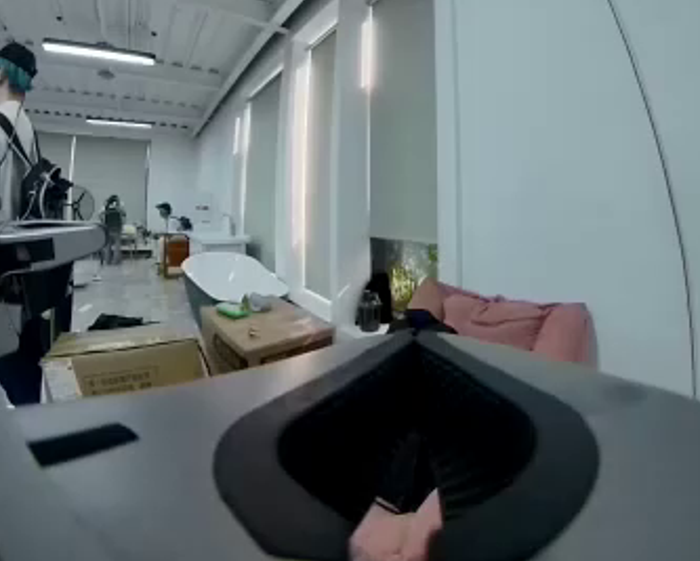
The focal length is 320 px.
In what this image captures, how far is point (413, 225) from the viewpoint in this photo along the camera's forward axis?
1.669 metres

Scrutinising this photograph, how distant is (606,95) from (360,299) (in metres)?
1.667

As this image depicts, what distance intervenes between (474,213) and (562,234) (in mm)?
349

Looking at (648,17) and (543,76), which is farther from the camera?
(543,76)

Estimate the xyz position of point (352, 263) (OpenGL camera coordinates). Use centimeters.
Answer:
(1.1, 10.3, -202.1)

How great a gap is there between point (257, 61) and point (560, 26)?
357.3 cm

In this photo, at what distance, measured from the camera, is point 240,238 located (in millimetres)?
3948

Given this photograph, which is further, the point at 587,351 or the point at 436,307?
the point at 436,307

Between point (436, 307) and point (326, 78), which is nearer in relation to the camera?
point (436, 307)

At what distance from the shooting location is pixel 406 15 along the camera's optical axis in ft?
4.589

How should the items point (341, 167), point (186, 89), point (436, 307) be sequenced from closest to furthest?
point (436, 307) → point (341, 167) → point (186, 89)

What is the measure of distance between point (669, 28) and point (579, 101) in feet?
1.147

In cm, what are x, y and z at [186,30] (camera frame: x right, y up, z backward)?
(-195.6, 252.0, -263.7)

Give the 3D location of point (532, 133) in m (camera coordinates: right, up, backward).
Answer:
(0.588, 0.451, -0.828)

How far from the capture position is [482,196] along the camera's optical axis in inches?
41.44

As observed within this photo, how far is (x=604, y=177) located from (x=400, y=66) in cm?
136.9

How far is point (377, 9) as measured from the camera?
159.8 centimetres

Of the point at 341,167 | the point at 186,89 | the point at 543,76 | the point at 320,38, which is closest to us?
the point at 543,76

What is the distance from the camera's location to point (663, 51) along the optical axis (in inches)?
16.69

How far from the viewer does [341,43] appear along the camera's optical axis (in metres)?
1.643

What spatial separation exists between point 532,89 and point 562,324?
2.512 ft

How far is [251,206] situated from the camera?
402.0cm

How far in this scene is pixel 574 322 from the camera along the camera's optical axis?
804 mm
